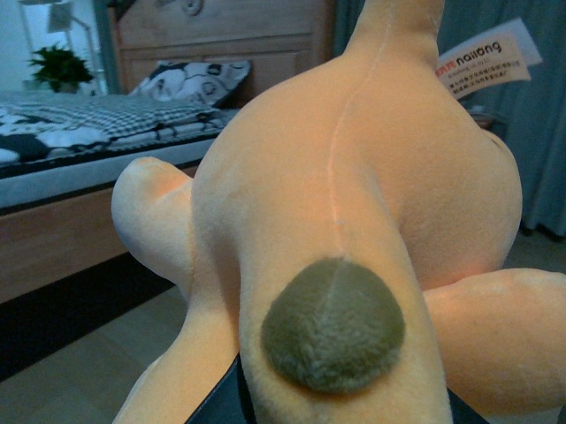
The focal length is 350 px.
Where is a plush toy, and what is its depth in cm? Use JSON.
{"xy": [354, 193], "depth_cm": 7.7}
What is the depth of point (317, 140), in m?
0.090
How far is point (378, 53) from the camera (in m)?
0.126
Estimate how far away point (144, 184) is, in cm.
14.3
